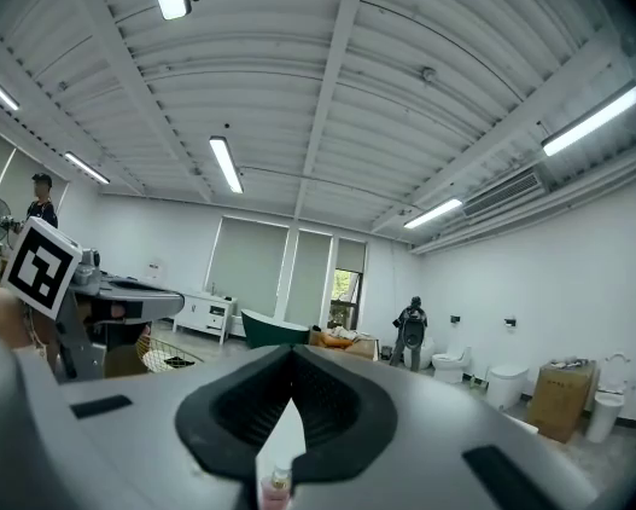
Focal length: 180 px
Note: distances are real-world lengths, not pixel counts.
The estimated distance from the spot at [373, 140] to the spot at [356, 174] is 2 ft.
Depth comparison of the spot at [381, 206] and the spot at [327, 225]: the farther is the spot at [327, 225].
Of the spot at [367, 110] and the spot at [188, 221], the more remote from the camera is the spot at [188, 221].
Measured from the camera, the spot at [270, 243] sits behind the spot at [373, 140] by 6 ft.
